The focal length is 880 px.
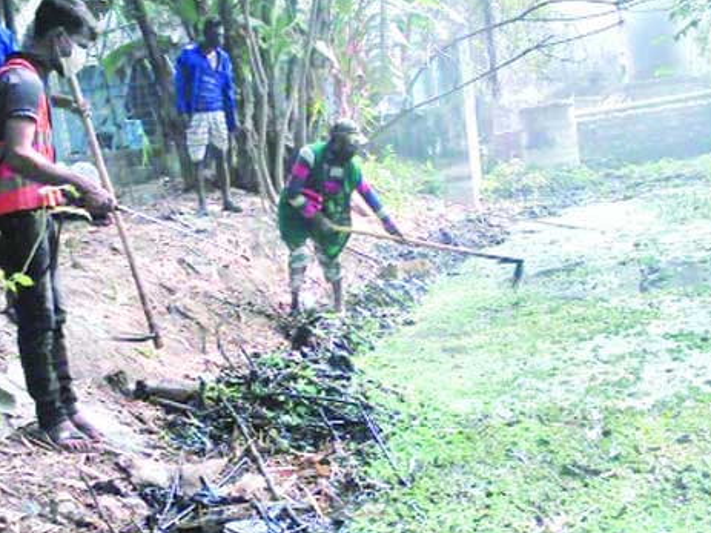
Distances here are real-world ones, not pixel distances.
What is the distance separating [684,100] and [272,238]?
10893 mm

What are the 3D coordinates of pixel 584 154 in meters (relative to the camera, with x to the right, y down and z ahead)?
(4.11, -2.01, 15.71)

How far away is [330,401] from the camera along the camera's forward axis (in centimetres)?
379

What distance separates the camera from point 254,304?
568cm

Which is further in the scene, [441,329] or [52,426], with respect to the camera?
[441,329]

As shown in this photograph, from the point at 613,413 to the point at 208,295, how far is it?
2683 mm

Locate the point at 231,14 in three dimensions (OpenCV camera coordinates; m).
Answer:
(-1.04, -2.10, 7.34)

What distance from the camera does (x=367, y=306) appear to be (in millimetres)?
6183

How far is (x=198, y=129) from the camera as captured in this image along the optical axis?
684 centimetres

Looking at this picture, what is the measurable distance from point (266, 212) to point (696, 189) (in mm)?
6059

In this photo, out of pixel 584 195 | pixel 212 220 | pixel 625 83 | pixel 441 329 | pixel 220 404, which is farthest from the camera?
pixel 625 83

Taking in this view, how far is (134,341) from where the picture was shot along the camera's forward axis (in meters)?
4.32

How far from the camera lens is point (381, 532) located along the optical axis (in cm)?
286

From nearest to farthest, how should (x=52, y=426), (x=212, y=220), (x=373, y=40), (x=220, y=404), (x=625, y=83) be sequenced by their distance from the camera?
(x=52, y=426) → (x=220, y=404) → (x=212, y=220) → (x=373, y=40) → (x=625, y=83)

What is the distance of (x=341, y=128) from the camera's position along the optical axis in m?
5.43

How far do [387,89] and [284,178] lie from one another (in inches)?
57.4

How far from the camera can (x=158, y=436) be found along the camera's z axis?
3467 mm

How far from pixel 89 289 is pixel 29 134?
212 cm

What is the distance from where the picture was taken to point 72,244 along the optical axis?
17.8ft

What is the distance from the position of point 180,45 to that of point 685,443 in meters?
6.17

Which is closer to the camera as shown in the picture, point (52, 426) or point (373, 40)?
point (52, 426)

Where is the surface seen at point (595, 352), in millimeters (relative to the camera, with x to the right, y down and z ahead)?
(1261, 453, 4607)

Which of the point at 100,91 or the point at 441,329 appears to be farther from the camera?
the point at 100,91
